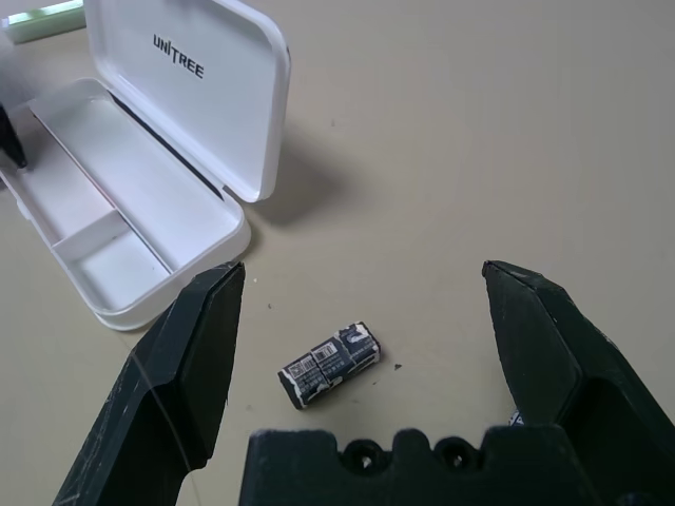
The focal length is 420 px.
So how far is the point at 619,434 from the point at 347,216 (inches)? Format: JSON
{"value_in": 6.8}
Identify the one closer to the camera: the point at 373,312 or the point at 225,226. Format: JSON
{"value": "point at 373,312"}
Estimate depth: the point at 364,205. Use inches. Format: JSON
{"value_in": 9.2}
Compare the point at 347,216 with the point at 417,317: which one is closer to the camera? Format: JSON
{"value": "point at 417,317"}
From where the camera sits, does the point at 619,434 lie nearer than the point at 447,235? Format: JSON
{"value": true}
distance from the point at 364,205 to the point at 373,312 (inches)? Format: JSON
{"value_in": 2.6}
